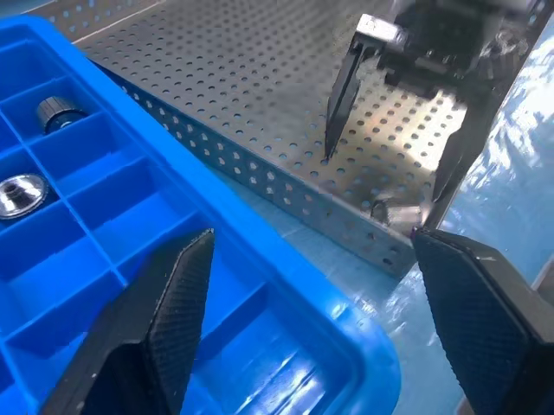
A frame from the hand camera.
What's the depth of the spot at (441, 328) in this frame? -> 3.4 in or so.
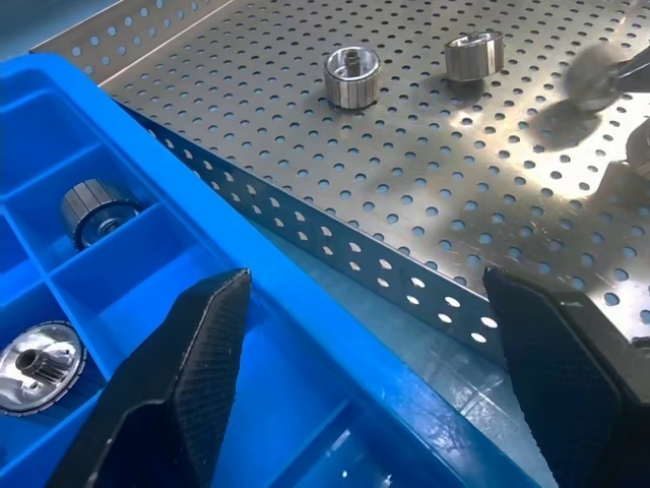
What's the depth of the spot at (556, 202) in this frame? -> 8.2 in or so.
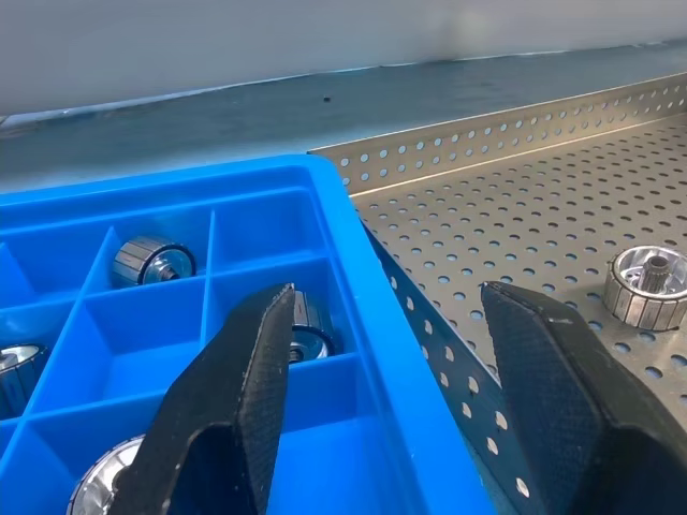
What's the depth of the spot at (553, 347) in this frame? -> 2.8 in or so.
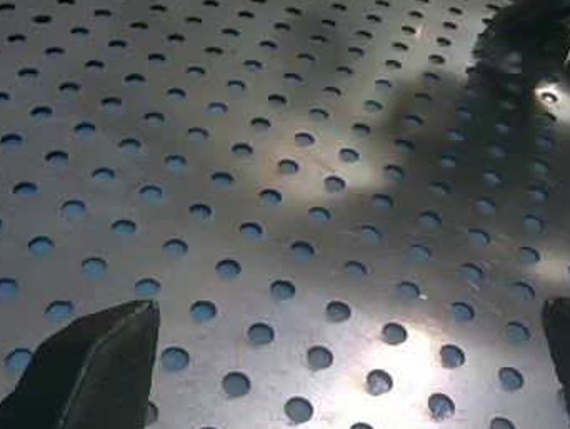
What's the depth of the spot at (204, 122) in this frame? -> 8.4 in or so.
